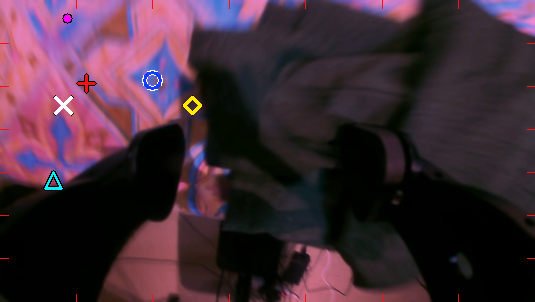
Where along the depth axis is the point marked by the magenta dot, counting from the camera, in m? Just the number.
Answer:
0.12
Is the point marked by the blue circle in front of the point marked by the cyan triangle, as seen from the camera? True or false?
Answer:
True
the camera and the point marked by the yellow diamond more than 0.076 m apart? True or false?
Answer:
True
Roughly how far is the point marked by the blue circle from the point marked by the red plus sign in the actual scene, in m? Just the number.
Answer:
0.04
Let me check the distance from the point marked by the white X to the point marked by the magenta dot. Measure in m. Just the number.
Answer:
0.05
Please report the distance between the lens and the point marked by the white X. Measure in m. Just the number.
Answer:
0.14
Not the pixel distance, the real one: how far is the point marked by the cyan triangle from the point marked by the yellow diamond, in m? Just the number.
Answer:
0.11
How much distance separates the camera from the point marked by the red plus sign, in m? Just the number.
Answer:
0.13
